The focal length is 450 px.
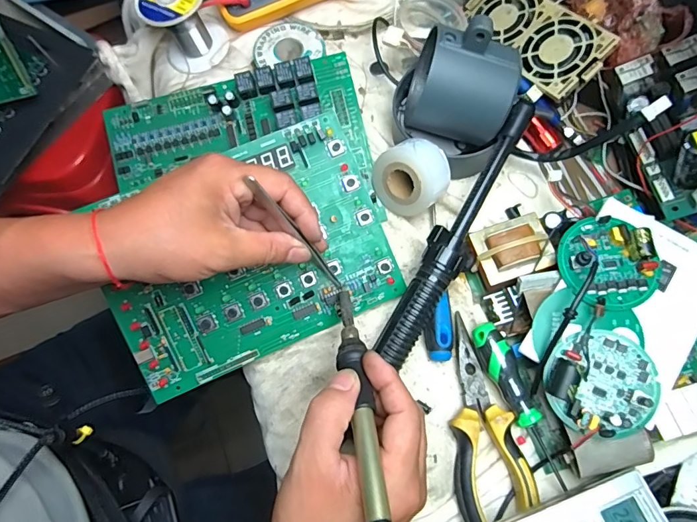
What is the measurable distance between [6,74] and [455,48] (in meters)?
0.59

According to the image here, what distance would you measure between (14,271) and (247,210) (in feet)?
0.46

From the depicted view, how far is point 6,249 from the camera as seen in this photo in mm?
261

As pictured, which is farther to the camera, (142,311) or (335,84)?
(335,84)

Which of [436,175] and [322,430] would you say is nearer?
[322,430]

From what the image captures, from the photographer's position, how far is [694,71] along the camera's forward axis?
0.33 metres

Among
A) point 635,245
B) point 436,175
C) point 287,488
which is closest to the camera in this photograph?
point 287,488

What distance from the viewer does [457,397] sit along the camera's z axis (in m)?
0.35

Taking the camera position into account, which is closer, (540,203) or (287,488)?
(287,488)

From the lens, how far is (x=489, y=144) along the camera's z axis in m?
0.37

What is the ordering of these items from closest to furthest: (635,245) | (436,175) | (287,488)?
1. (287,488)
2. (635,245)
3. (436,175)

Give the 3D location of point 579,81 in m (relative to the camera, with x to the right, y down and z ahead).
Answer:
(0.194, -0.151, 0.371)

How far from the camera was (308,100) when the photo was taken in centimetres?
39.2

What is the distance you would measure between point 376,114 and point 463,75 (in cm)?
11.6

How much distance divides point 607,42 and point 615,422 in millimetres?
298

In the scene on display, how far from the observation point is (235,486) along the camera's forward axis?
1.681ft

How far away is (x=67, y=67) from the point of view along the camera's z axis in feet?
2.10

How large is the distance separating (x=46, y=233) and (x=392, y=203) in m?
0.25

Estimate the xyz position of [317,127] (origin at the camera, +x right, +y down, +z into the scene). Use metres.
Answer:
(-0.024, -0.105, 0.352)

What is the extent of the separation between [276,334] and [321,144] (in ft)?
0.52

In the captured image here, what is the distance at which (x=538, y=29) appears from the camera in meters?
0.40

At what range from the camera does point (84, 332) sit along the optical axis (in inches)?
20.89

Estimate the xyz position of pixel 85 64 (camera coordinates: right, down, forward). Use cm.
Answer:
(-37.3, -27.9, 63.9)
